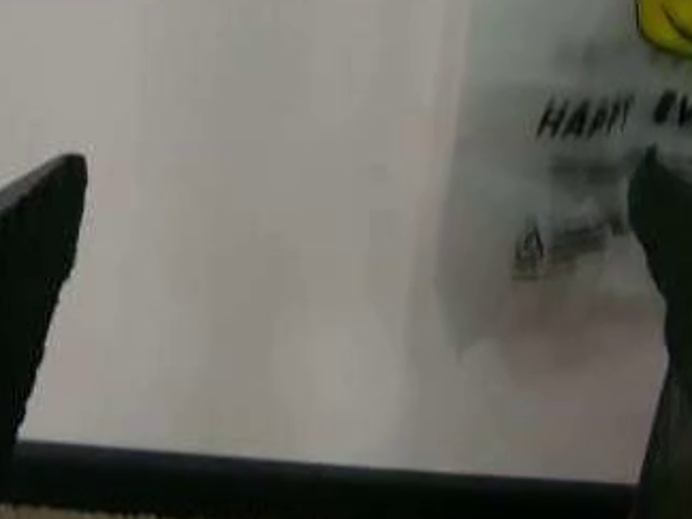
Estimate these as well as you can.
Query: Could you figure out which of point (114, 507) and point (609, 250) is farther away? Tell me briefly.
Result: For point (114, 507) versus point (609, 250), the deeper object is point (114, 507).
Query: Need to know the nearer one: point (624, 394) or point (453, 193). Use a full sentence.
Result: Of the two, point (624, 394) and point (453, 193), the one nearest the camera is point (453, 193).
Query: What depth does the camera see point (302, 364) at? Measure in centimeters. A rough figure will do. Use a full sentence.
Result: Relative to the camera, point (302, 364) sits at a depth of 52 cm.
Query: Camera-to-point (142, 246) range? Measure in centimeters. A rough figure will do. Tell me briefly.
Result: The camera's distance to point (142, 246) comes out to 47 cm.
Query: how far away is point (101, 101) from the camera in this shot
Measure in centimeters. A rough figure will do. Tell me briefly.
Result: In camera coordinates, point (101, 101) has a depth of 42 cm.
